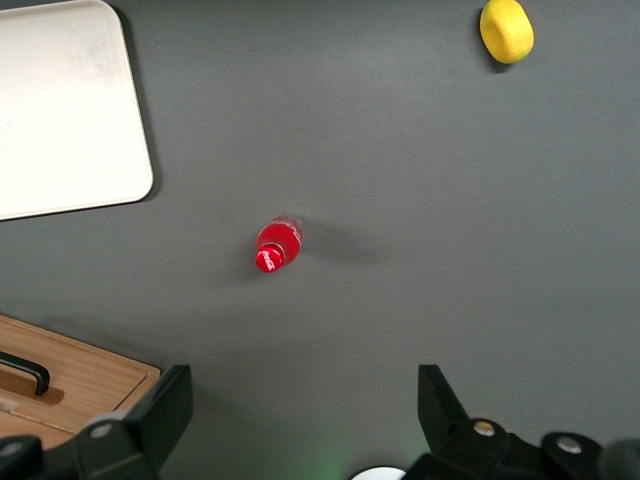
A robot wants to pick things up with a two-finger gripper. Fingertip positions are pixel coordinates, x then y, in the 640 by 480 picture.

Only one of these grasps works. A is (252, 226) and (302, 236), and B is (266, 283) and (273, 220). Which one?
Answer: B

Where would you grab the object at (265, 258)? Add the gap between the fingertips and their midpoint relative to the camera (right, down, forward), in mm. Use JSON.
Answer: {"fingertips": [[241, 252], [304, 254]], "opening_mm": 68, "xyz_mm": [-56, 14, 418]}

